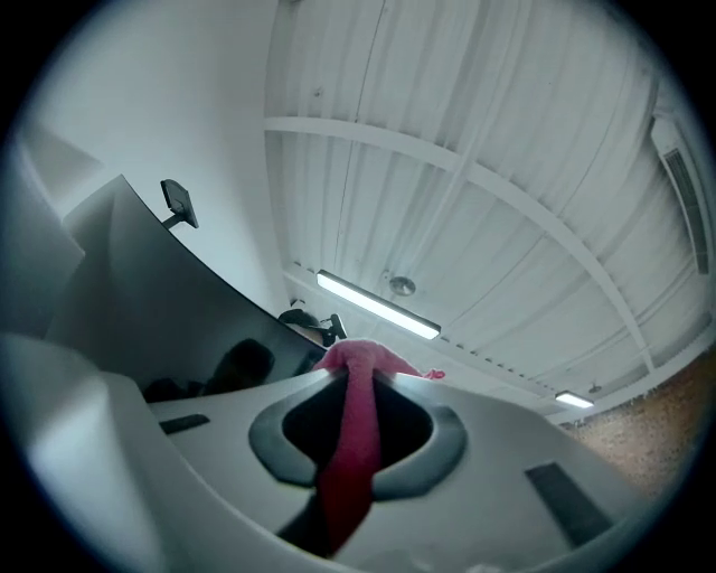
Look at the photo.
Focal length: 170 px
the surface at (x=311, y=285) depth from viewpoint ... 7 ft.
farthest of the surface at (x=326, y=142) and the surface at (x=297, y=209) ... The surface at (x=297, y=209).
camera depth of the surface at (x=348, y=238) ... 5 ft.
